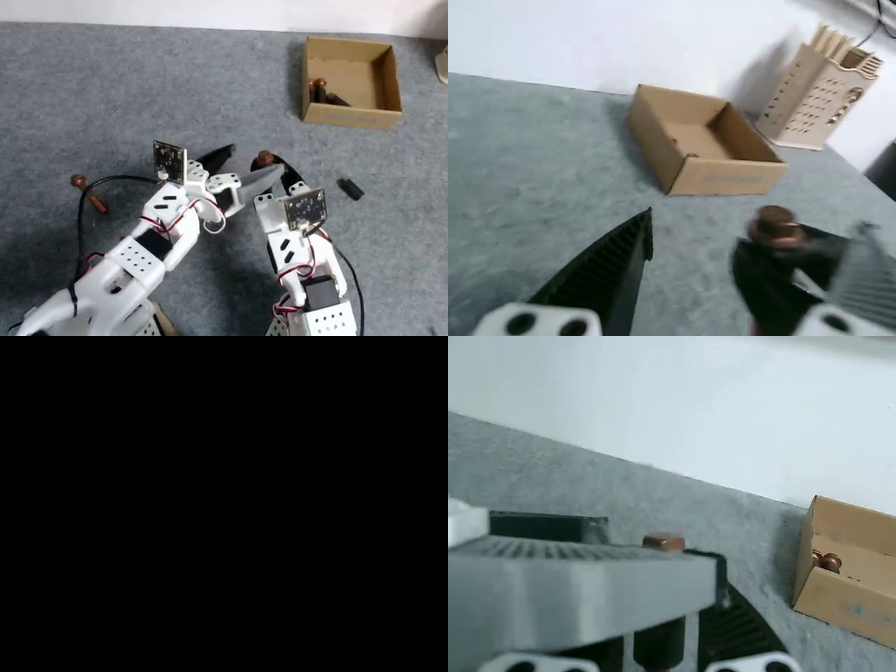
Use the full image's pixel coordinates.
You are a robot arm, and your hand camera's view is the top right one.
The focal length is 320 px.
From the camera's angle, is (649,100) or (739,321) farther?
(649,100)

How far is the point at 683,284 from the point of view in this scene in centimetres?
25.4

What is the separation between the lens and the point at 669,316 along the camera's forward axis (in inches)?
9.00

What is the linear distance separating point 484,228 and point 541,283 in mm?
60

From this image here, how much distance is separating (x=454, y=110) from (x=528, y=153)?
0.09 meters

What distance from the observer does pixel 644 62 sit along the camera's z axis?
48.3 cm

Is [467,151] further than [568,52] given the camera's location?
No

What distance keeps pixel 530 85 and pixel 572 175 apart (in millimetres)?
157

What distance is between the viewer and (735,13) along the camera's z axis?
50.0 cm

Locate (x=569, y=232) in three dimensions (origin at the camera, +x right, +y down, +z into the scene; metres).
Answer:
(-0.081, 0.051, 0.250)

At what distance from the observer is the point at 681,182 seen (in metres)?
0.33

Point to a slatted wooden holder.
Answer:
[819, 91]

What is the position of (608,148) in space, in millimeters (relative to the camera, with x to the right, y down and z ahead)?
(-71, -21, 353)

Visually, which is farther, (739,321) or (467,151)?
(467,151)

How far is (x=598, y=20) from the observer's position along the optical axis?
40.6 centimetres

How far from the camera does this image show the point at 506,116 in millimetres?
330

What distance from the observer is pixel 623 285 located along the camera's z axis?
91 millimetres

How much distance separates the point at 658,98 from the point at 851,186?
340mm
